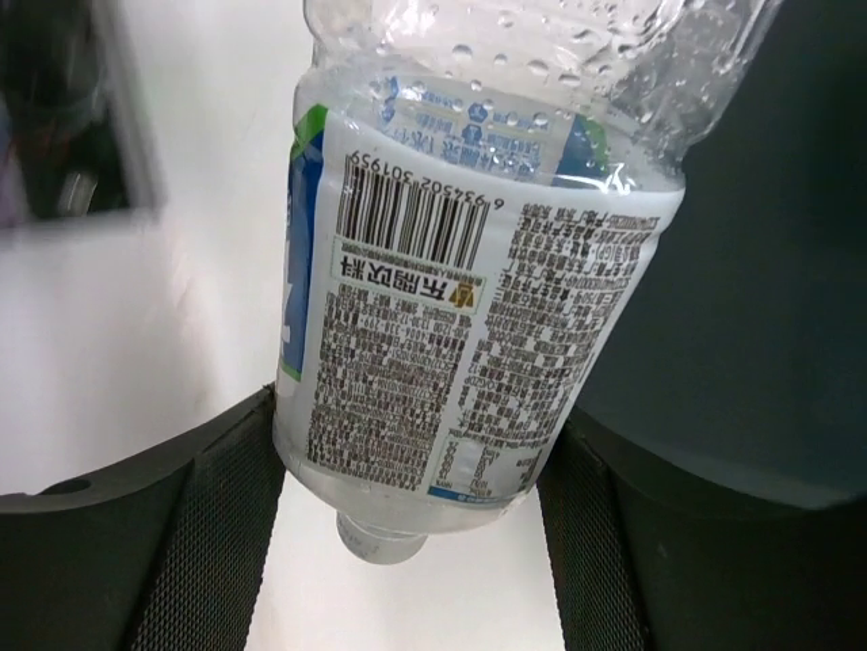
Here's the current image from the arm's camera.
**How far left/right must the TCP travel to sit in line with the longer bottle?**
14 mm to the right.

